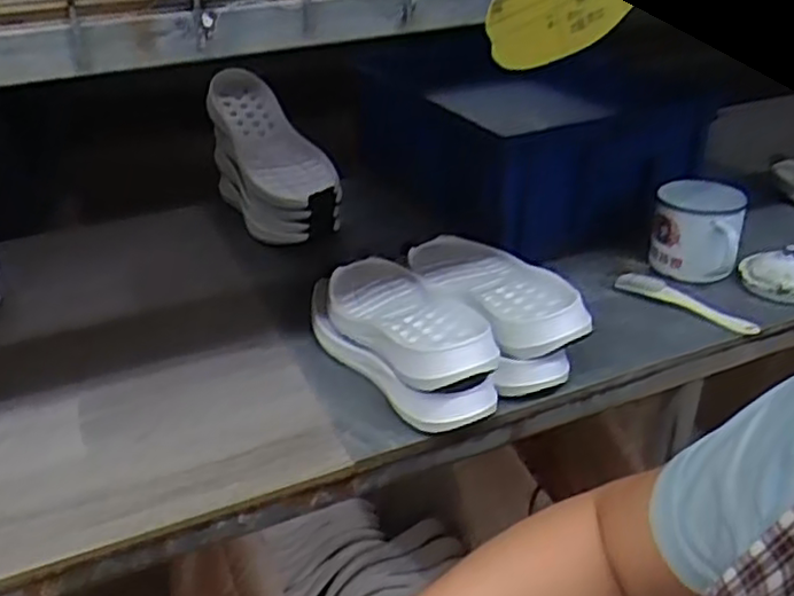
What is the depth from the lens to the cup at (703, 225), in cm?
92.0
